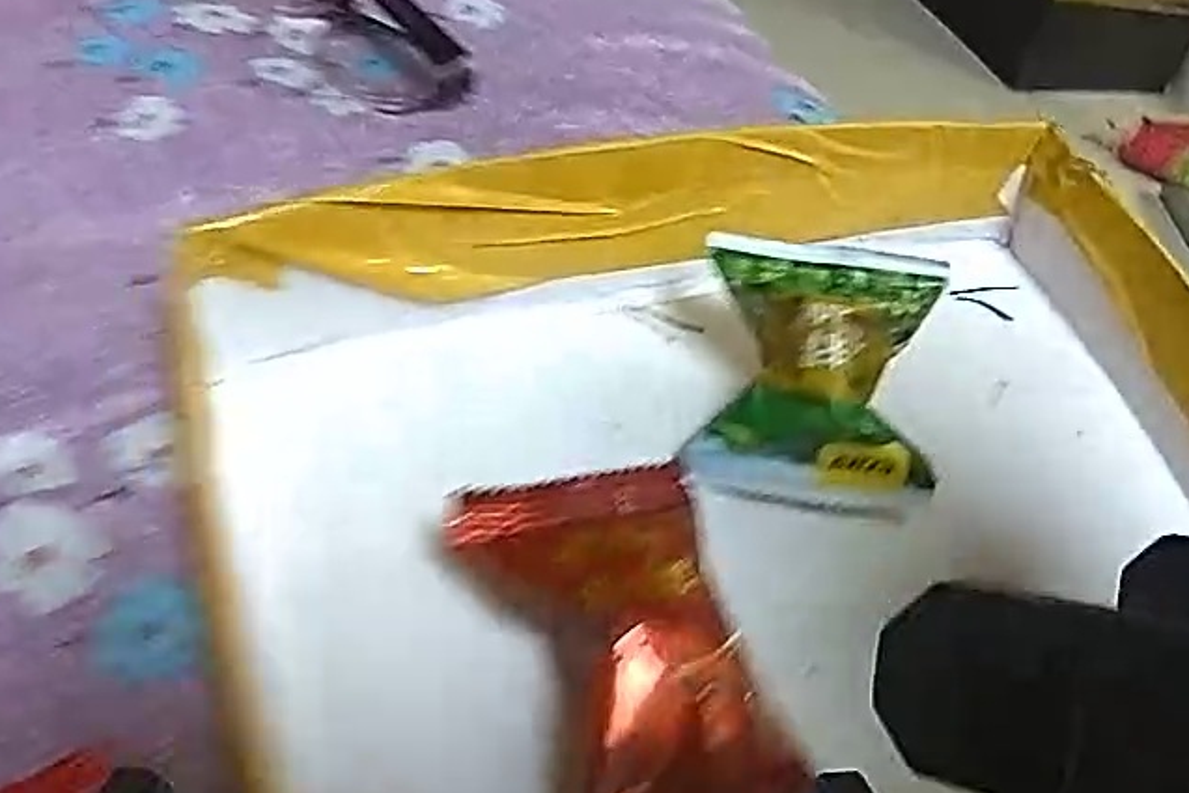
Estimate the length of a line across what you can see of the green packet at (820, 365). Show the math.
True span ≈ 5.6 cm
Edges: (804, 505), (835, 245)
Span in the image = √((835 − 804)² + (505 − 245)²) = 262 px
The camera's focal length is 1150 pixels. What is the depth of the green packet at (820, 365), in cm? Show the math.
Depth = focal length × true span ÷ span in the image = 1150 × 5.6 ÷ 262 = 24.6 cm
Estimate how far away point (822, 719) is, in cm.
21.4
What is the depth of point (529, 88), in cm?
32.9
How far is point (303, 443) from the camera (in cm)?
24.1
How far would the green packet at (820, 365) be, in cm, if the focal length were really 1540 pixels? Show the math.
Depth = focal length × true span ÷ span in the image = 1540 × 5.6 ÷ 262 = 32.9 cm
